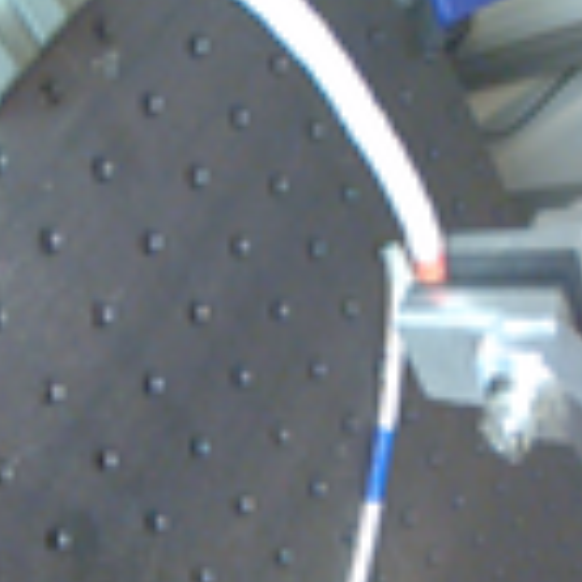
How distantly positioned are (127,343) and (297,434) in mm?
79

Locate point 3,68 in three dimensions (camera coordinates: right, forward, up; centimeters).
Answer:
(-7.7, 17.0, 4.5)

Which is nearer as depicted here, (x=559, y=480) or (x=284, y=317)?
(x=284, y=317)

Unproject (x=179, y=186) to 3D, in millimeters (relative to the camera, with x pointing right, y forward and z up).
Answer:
(-39, 239, 28)

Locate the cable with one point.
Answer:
[336,68]

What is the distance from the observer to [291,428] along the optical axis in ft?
0.887

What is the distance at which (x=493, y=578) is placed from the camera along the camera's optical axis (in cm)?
35.5

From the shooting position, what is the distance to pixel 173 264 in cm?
23.8

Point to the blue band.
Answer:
(382, 467)

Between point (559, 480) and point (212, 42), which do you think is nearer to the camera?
point (212, 42)

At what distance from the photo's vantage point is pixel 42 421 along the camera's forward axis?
20.9 cm

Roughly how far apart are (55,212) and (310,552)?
0.481ft

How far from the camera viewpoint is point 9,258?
0.662 feet

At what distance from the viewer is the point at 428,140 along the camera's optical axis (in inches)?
12.53

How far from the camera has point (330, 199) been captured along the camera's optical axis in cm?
28.2

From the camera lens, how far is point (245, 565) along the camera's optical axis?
257 millimetres

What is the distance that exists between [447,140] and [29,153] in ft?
0.662

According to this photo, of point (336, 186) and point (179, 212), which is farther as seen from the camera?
point (336, 186)

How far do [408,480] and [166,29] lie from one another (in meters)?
0.184
